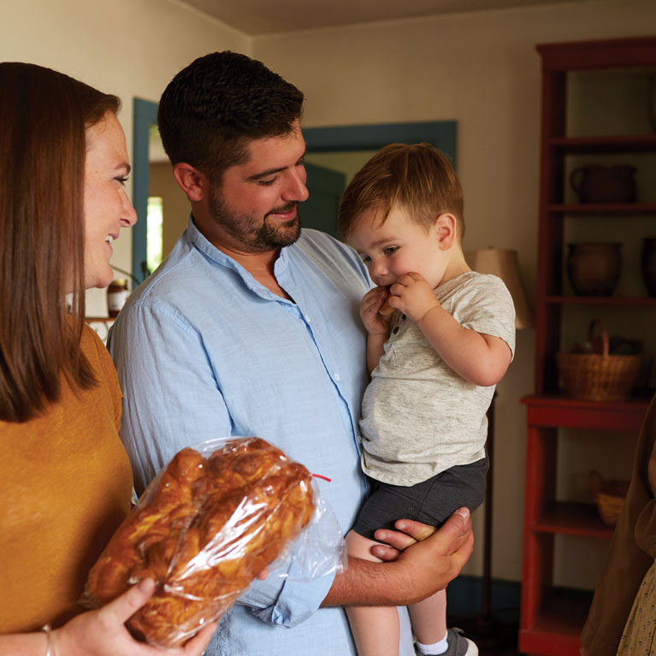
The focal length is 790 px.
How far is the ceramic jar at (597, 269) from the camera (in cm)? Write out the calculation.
Opposite edges: (566, 269), (621, 269)
Actual size ≈ 25.0 cm
Size in the image = 621 - 566 = 55 px
Depth = focal length · actual size / size in the image = 790 · 25.0 / 55 = 359.1 cm
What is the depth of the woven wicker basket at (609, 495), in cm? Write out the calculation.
Opposite edges: (622, 479), (607, 525)
Actual size ≈ 21.9 cm
Size in the image = √((622 - 607)² + (525 - 479)²) = 48 px
Depth = focal length · actual size / size in the image = 790 · 21.9 / 48 = 360.4 cm
